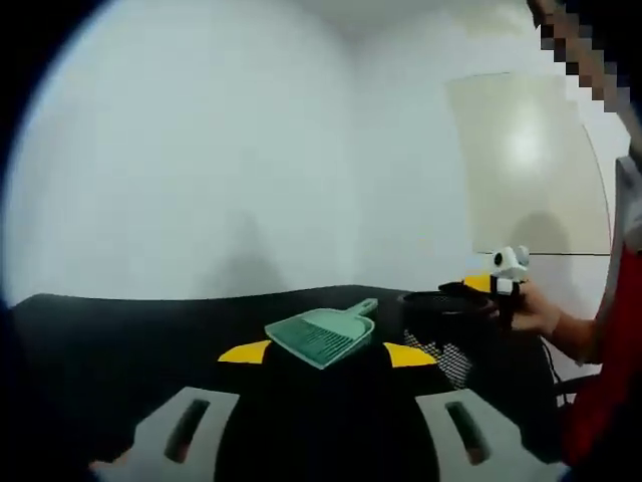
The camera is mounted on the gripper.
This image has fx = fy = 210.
Order the surface at x=161, y=179 and the surface at x=222, y=209 by distance to the camera: which is closest?
Options: the surface at x=222, y=209 | the surface at x=161, y=179
the surface at x=161, y=179
Which would the camera see as farther away: the surface at x=162, y=248 or the surface at x=453, y=126?
Options: the surface at x=162, y=248 | the surface at x=453, y=126
the surface at x=453, y=126
What depth does the camera see the surface at x=230, y=171 at?
Options: 22 inches | 45 inches
22 inches
What's the distance to the surface at x=219, y=91 from the camera position?
Options: 19 inches | 9 inches | 4 inches
19 inches
30 inches — is the surface at x=240, y=269 closer than that to the camera?
Options: No | Yes
Yes
In three-dimensional space, how far apart are the surface at x=230, y=171 and the surface at x=222, y=209? [inches] Roughly is fine.
5 inches
